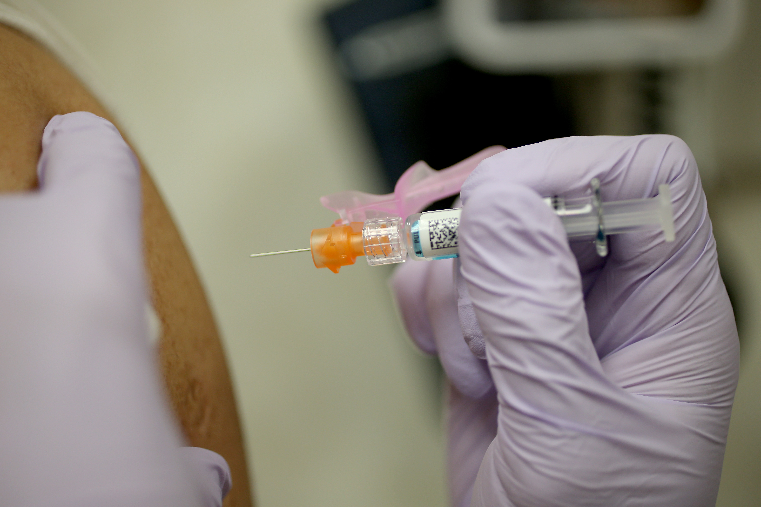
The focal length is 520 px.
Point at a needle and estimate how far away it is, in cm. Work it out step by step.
Pixel: (280, 252)
Edge pixels: (251, 255), (311, 248)
Apparent size = √((311 − 251)² + (255 − 248)²) = 60 px
True size ≈ 1.3 cm
Distance from the camera = focal length × true size / apparent size = 520 × 1.3 / 60 = 11.3 cm
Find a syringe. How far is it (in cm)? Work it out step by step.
Pixel: (446, 230)
Edge pixels: (254, 255), (671, 209)
Apparent size = √((671 − 254)² + (255 − 209)²) = 420 px
True size ≈ 8.4 cm
Distance from the camera = focal length × true size / apparent size = 520 × 8.4 / 420 = 10.4 cm
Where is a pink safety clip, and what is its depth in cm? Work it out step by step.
Pixel: (406, 191)
Edge pixels: (333, 223), (504, 149)
Apparent size = √((504 − 333)² + (223 − 149)²) = 186 px
True size ≈ 4.2 cm
Distance from the camera = focal length × true size / apparent size = 520 × 4.2 / 186 = 11.7 cm
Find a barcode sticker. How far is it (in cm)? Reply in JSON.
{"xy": [440, 233], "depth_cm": 10.4}
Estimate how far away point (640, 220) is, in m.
0.096
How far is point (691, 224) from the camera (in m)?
0.103
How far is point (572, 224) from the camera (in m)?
0.100
